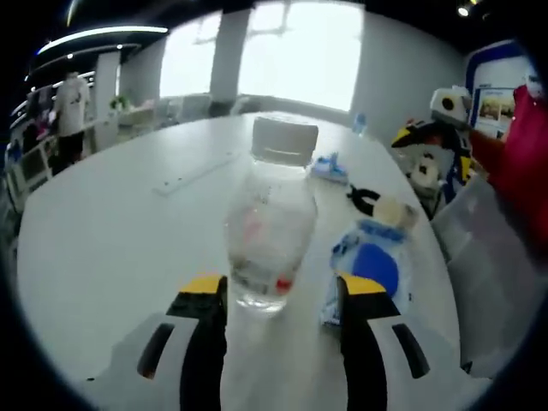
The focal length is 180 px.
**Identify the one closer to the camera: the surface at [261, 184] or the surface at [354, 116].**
surface at [261, 184]

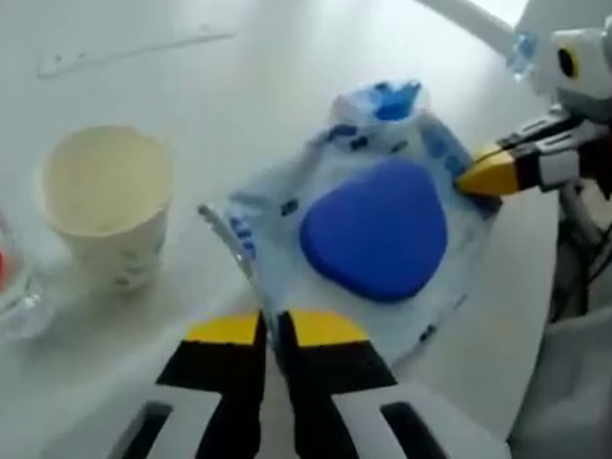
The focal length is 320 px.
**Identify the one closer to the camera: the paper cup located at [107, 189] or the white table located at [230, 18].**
paper cup

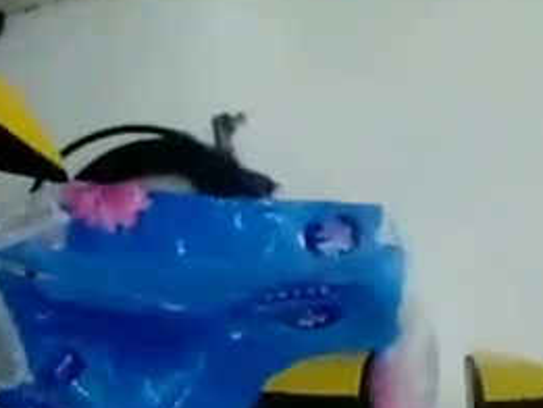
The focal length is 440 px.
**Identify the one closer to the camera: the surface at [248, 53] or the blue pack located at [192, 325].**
blue pack located at [192, 325]

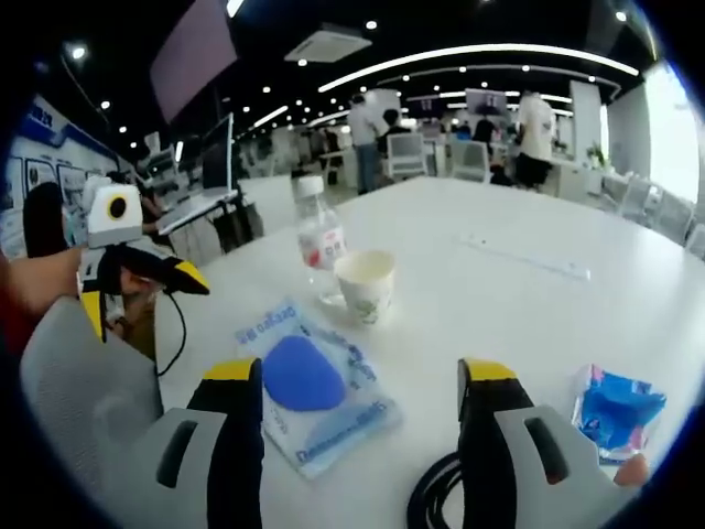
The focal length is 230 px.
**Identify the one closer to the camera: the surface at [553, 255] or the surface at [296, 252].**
surface at [553, 255]

